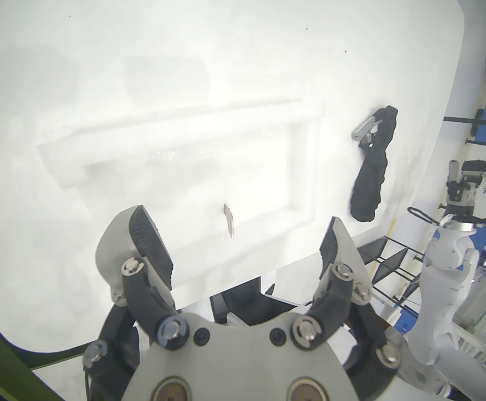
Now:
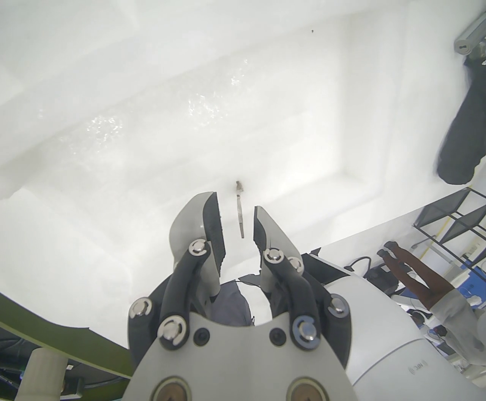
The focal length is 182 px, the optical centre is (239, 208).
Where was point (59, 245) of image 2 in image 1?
[66, 245]
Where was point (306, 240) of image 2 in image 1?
[266, 261]
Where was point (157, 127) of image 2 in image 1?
[181, 162]
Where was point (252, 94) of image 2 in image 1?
[238, 152]
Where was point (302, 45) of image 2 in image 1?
[266, 131]
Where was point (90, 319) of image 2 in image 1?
[55, 341]
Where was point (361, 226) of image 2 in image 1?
[304, 251]
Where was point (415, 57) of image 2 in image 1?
[327, 141]
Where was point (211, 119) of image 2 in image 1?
[214, 162]
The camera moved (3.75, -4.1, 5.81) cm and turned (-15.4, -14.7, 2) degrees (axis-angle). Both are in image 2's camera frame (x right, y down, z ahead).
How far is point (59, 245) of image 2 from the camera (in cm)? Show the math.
In image 1: (66, 245)
Lens distortion: too large to triangulate
Depth by eye: about 14.5 cm
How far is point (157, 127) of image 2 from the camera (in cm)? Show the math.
In image 1: (181, 162)
Lens distortion: small
Without the rotation = (181, 162) rotated by (15.4, 14.7, -2) degrees = (224, 110)
Disparity in x = 224 - 157 = 67 px
Pixels from centre = 224 - 239 = -15 px
Depth = (focal length * move right - pixels from centre * move ahead) / disparity = (182 * 3.75 - (-15) * 5.81) / 67 = (682.5 - (-87.15)) / 67 = 769.65 / 67 = 11.5 cm
